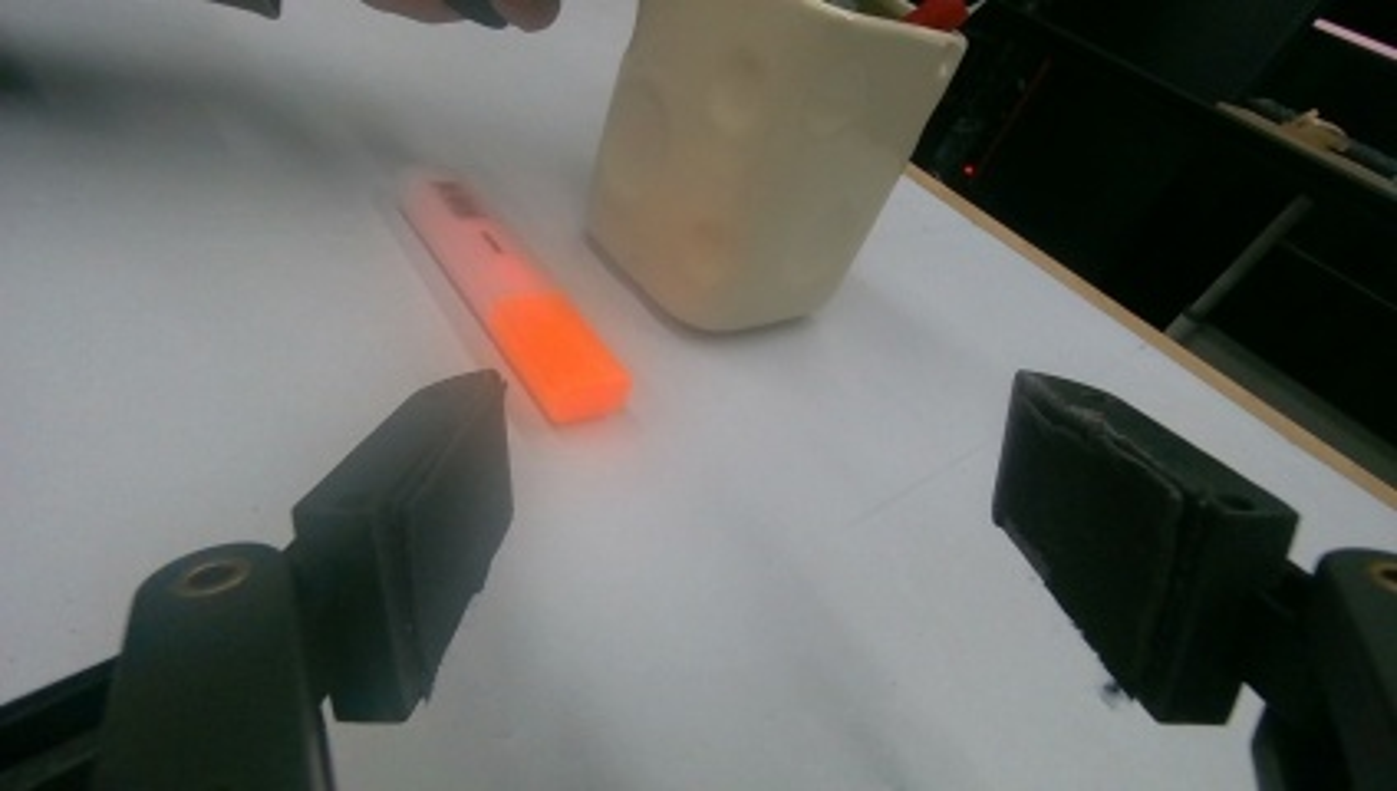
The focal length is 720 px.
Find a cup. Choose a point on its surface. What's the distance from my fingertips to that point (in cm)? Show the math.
Where the fingertips would meet: pixel (754, 436), depth ≈ 11.2 cm
Cup: pixel (759, 149), depth ≈ 19.8 cm
Forward = object depth − fingertip depth = 19.8 − 11.2 = 8.6 cm
Right of the fingertips ≈ 0.8 cm
Down from the fingertips ≈ -7.4 cm
Distance = √(forward² + right² + down²) = √(8.6² + 0.8² + (-7.4)²) = 11.4 cm
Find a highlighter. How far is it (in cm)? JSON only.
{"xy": [525, 324], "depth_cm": 19.6}
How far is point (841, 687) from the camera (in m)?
0.16
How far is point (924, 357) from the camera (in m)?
0.29
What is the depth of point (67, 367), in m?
0.15
